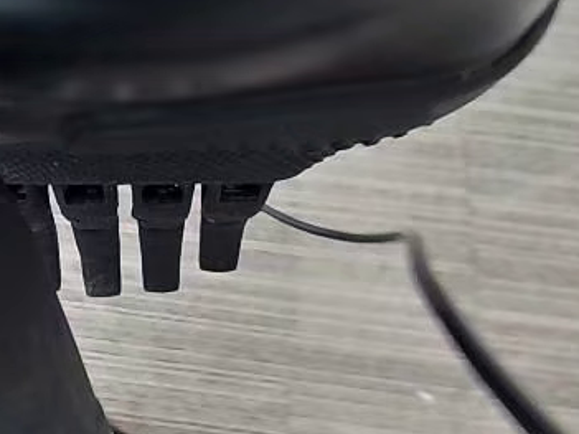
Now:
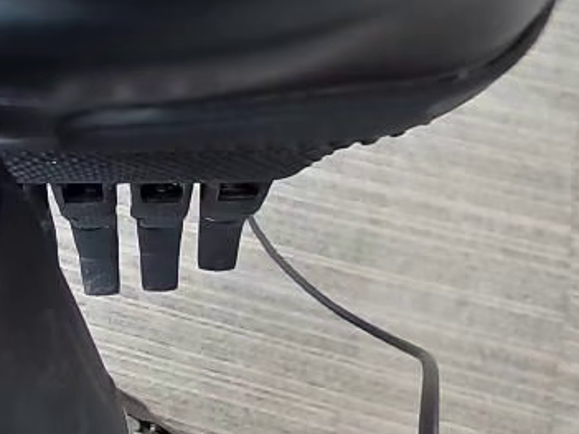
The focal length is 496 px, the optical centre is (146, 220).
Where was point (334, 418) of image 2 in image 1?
[285, 390]
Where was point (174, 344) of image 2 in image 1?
[126, 340]
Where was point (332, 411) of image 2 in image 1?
[283, 384]
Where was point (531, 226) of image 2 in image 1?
[433, 192]
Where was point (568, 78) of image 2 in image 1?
hidden
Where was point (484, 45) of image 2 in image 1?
on the gripper
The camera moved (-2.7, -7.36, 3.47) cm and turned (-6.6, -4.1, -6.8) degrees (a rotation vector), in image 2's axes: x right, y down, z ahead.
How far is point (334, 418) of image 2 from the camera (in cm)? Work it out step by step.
Match in image 1: (285, 390)
Lens distortion: small
Corrected for the turn = (285, 390) rotated by (6.6, 4.1, 6.8) degrees = (301, 348)
Disparity in y = 348 − 418 = -70 px
Pixels from centre = 348 − 220 = 128 px
Depth = (focal length × move down − pixels from centre × move ahead) ÷ disparity = (496 × (-7.36) − 128 × 3.47) ÷ (-70) = (-3650.56 − 444.16) ÷ (-70) = -4094.72 ÷ (-70) = 58.5 cm
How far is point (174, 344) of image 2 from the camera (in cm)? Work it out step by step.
Match in image 1: (126, 340)
Lens distortion: small
Corrected for the turn = (126, 340) rotated by (6.6, 4.1, 6.8) degrees = (151, 280)
Disparity in y = 280 − 344 = -64 px
Pixels from centre = 280 − 220 = 60 px
Depth = (focal length × move down − pixels from centre × move ahead) ÷ disparity = (496 × (-7.36) − 60 × 3.47) ÷ (-64) = (-3650.56 − 208.2) ÷ (-64) = -3858.76 ÷ (-64) = 60.3 cm
